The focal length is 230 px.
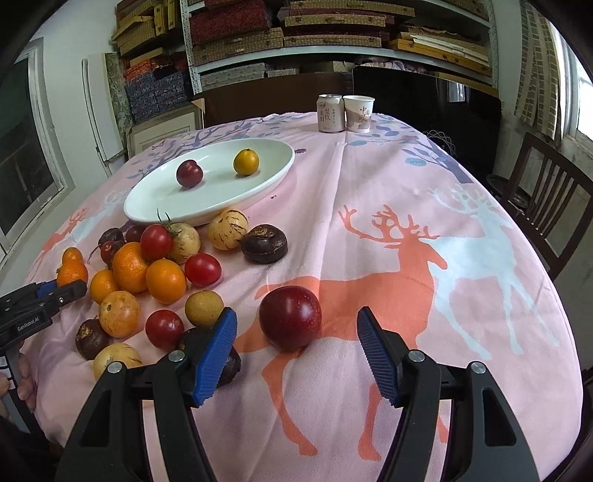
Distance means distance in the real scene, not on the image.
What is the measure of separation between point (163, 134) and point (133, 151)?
0.957 feet

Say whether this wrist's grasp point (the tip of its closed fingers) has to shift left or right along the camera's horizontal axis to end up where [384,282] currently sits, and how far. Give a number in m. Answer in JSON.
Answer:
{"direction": "right", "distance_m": 0.063}

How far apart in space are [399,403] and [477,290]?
0.473ft

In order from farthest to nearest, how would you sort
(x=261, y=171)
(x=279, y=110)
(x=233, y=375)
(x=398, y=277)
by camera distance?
(x=279, y=110) > (x=261, y=171) > (x=398, y=277) > (x=233, y=375)

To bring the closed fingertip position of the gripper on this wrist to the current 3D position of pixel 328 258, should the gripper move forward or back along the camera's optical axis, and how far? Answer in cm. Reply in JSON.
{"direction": "forward", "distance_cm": 6.3}

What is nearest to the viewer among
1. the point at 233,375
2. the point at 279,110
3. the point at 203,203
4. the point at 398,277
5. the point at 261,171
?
the point at 233,375

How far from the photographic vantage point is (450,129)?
93.9 centimetres

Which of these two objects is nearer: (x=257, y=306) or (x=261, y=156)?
(x=257, y=306)

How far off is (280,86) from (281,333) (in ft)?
4.271

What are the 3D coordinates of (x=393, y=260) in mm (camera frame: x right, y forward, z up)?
(80, 179, -6)

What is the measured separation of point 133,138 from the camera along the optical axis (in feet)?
3.680

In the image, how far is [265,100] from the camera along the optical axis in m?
1.060

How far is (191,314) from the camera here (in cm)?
14.3

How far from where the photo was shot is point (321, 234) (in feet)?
0.687

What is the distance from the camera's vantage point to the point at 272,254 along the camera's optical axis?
0.186 metres

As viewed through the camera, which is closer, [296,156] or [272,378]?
[272,378]

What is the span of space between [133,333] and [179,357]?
0.403 ft

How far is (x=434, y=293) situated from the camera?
151 millimetres

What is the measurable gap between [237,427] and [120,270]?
0.521ft

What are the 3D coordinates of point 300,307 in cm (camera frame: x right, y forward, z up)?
(0.1, 12.7, -3.1)

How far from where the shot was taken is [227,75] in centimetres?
100.0

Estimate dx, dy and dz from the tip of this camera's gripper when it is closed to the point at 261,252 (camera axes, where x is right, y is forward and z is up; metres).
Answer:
(-0.031, 0.056, 0.037)

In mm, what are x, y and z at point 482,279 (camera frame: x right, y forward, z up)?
(162, 151, -23)

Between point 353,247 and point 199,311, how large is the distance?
0.138m

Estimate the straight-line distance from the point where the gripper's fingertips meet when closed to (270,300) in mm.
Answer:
19

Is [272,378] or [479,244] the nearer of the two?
[272,378]

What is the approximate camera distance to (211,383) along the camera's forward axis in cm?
7.3
